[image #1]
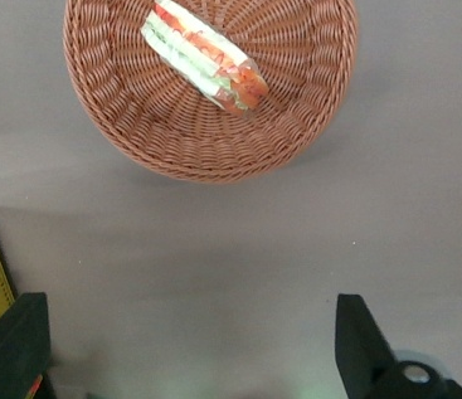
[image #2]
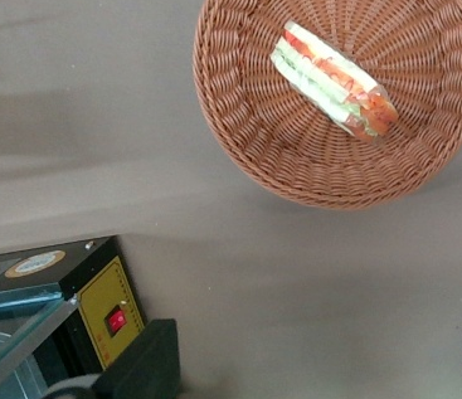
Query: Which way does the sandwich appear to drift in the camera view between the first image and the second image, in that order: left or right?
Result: right
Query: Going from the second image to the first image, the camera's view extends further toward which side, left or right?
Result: right
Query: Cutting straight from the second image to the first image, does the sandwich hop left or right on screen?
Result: left
